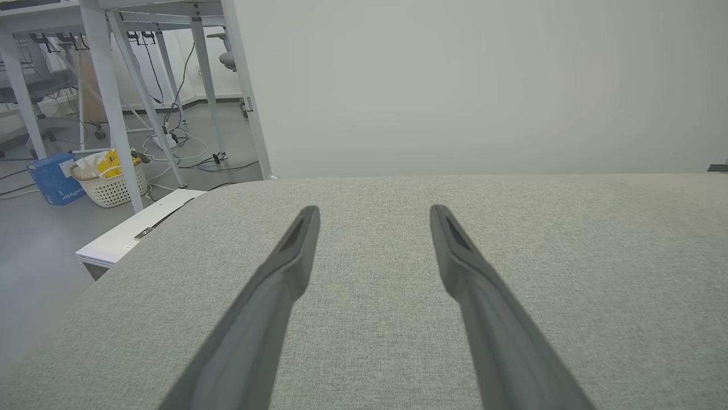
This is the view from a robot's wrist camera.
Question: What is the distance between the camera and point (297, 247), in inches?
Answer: Close to 3.2 in.

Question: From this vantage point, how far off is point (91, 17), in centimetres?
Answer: The camera is 74.4 cm from point (91, 17).

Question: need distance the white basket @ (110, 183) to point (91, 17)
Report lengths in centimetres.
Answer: I'd say 72.8 cm.

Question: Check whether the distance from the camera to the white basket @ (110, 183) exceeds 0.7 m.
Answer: Yes.

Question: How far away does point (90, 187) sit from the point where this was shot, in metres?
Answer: About 1.188 m from the camera.

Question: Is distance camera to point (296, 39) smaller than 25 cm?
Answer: No.

